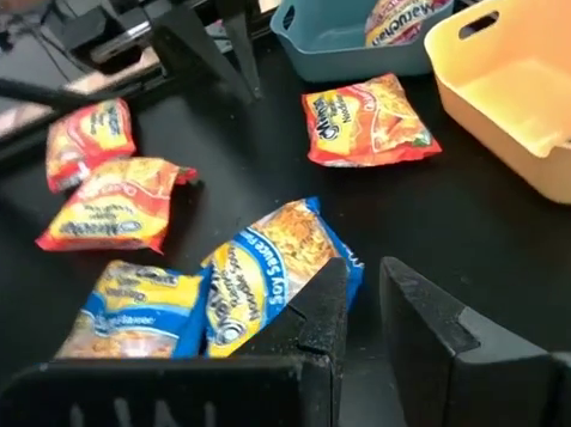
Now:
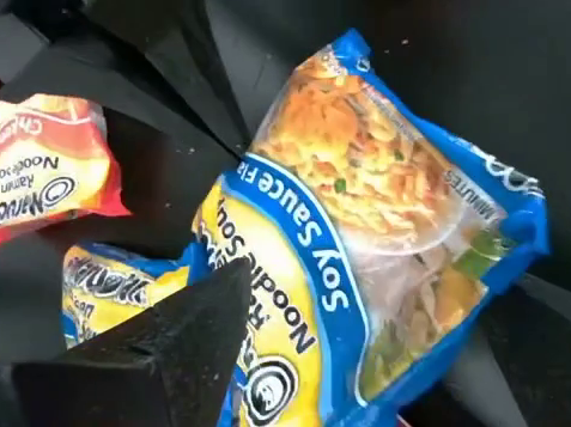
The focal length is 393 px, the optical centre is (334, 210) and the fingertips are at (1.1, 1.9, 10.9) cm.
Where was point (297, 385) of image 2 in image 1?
[245, 333]
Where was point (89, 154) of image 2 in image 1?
[157, 215]
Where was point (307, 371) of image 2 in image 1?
[251, 329]
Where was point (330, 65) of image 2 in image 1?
[303, 207]
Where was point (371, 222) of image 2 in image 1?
[300, 270]
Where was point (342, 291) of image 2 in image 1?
[280, 296]
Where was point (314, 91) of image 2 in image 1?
[293, 214]
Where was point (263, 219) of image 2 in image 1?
[253, 260]
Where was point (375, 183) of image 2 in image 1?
[307, 256]
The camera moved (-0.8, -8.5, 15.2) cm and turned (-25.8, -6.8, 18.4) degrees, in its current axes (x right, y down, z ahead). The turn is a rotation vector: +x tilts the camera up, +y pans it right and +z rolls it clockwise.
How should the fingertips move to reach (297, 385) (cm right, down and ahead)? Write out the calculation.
Same point in image 1: (245, 333)
Lens distortion: small
With the camera's turn undone = (245, 333) rotated by (25.8, 6.8, -18.4) degrees = (309, 167)
Shift in y = 167 - 385 = -218 px
Pixels from centre = 167 - 210 = -43 px
Depth = (focal length * move down - pixels from centre * move ahead) / shift = (393 * (-8.5) - (-43) * 15.2) / (-218) = (-3340.5 - (-653.6)) / (-218) = -2686.9 / (-218) = 12.3 cm
Right of the camera = (x - centre x) * depth / focal length = (297 - 334) * 12.3 / 393 = -1.2 cm
Down from the camera = (y - centre y) * depth / focal length = (385 - 210) * 12.3 / 393 = 5.5 cm
From the fingertips = (right, down, depth) - fingertips = (-1.2, 5.5, 12.3) - (1.1, 1.9, 10.9) = (-2.3, 3.6, 1.4) cm
If I closed now, would that point be between the fingertips? no
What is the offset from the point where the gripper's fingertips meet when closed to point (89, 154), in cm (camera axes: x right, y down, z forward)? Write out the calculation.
Same point in image 1: (157, 215)
Lens distortion: small
With the camera's turn undone = (157, 215) rotated by (25.8, 6.8, -18.4) degrees = (183, 86)
Shift in x = 183 - 89 = 94 px
Pixels from centre = 183 - 334 = -151 px
Depth = (focal length * move right - pixels from centre * move ahead) / shift = (393 * (-0.8) - (-151) * 15.2) / 94 = (-314.4 - (-2295.2)) / 94 = 1980.8 / 94 = 21.1 cm
Right of the camera ~ -13.3 cm
Down from the camera ~ -3.0 cm
From the fingertips = (right, down, depth) - fingertips = (-13.3, -3.0, 21.1) - (1.1, 1.9, 10.9) = (-14.4, -4.9, 10.2) cm
If I closed now, would that point be between the fingertips? no
